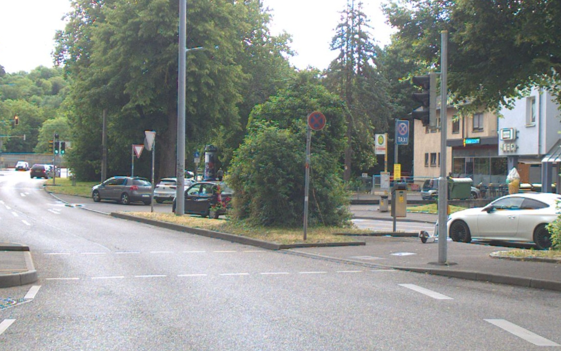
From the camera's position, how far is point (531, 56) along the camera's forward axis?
16.0m

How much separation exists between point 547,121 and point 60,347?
34275 millimetres

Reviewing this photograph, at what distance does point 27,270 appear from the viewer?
1213 centimetres

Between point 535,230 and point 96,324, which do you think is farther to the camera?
point 535,230

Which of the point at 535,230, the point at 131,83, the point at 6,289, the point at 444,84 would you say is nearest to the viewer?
the point at 6,289

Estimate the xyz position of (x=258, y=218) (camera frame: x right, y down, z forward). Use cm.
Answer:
(-61, 115, 2309)

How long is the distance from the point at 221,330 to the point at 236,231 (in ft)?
45.0

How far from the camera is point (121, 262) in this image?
1504 cm

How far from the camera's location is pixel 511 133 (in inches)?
1636

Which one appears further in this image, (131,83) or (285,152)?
(131,83)

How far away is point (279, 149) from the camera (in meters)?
22.1

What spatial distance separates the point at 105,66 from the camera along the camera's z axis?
5626 cm

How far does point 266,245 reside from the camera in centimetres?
1894

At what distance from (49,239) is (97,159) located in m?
55.8

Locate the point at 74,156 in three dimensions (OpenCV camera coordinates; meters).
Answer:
(-19.31, -1.67, 78.01)

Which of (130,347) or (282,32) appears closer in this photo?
(130,347)

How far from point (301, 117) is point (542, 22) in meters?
8.32

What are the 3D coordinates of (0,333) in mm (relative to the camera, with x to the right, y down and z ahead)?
(-2712, 1463, 8081)

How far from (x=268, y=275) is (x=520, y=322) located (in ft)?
16.4

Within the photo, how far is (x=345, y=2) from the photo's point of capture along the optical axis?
61286mm

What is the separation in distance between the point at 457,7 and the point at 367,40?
47.4 meters

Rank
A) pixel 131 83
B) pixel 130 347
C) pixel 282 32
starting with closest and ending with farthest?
pixel 130 347 < pixel 131 83 < pixel 282 32

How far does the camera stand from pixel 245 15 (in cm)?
6572
